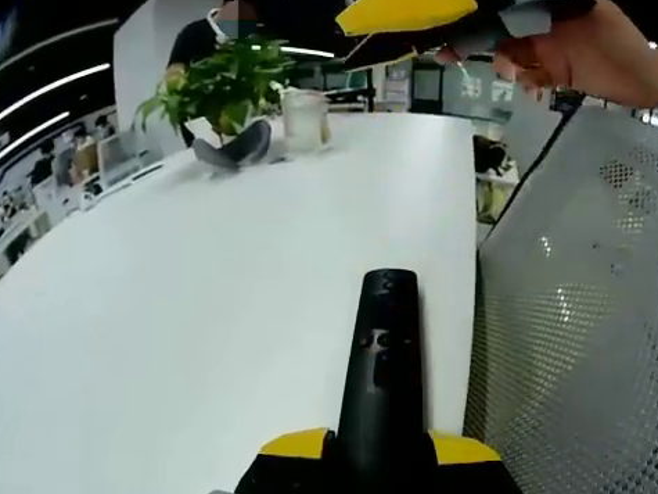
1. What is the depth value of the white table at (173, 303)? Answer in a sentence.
The estimated depth of the white table at (173, 303) from the camera is 22.1 cm.
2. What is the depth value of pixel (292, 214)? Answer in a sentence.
The estimated depth of pixel (292, 214) from the camera is 33.8 cm.
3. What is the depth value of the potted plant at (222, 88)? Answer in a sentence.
The estimated depth of the potted plant at (222, 88) from the camera is 52.8 cm.
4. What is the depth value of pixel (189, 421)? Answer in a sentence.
The estimated depth of pixel (189, 421) from the camera is 12.9 cm.
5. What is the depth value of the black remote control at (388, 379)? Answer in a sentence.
The estimated depth of the black remote control at (388, 379) from the camera is 11.4 cm.
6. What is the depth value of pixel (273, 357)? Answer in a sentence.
The estimated depth of pixel (273, 357) from the camera is 16.4 cm.
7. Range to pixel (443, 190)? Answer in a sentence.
Pixel (443, 190) has a depth from the camera of 36.8 cm.
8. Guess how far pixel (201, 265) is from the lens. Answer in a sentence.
The depth of pixel (201, 265) is 26.7 cm.
